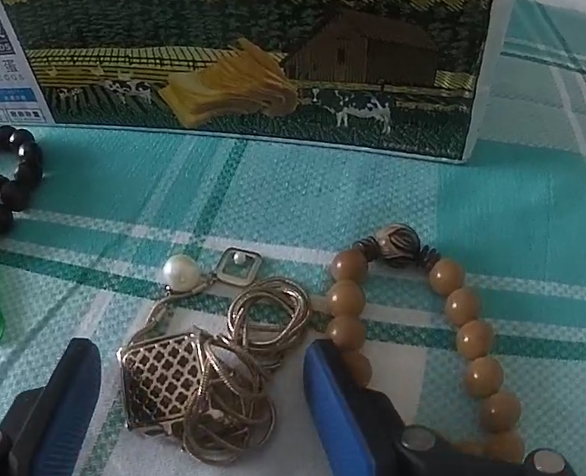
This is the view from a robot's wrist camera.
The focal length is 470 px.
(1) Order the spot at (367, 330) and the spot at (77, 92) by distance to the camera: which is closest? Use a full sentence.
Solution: For the spot at (367, 330) versus the spot at (77, 92), closer to the camera is the spot at (367, 330).
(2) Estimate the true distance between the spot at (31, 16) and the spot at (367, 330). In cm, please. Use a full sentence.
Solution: Taking depth into account, the spot at (31, 16) and the spot at (367, 330) are 16.8cm apart.
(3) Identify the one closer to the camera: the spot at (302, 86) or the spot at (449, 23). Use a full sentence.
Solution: Of the spot at (449, 23) and the spot at (302, 86), the one nearer the lens is the spot at (449, 23).
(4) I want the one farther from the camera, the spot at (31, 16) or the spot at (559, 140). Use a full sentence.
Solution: Checking the spot at (31, 16) against the spot at (559, 140), the farther from the camera turns out to be the spot at (559, 140).
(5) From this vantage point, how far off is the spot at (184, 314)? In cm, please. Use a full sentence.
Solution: The image puts the spot at (184, 314) at a depth of 13.8cm.
